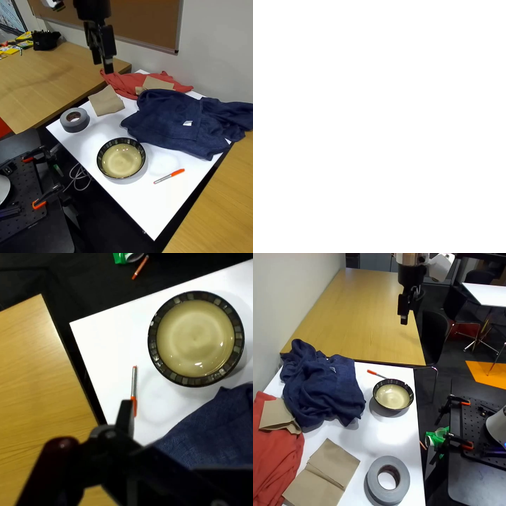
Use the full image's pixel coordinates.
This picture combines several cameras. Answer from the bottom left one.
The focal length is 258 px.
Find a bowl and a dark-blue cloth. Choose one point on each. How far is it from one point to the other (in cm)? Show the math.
Bowl: at (195, 339), depth ≈ 58.8 cm
Dark-blue cloth: at (225, 428), depth ≈ 60.1 cm
Offset in the image plane ≈ 21.9 cm
Depth offset = 60.1 - 58.8 = 1.3 cm
Straight-line distance = √(offset in the image plane² + depth offset²) = √(21.9² + 1.3²) = 21.9 cm
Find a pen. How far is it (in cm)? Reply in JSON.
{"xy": [134, 389], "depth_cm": 64.3}
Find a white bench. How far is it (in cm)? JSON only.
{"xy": [109, 341], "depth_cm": 61.9}
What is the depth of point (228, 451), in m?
0.60
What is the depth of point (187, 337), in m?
0.59
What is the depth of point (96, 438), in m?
0.11
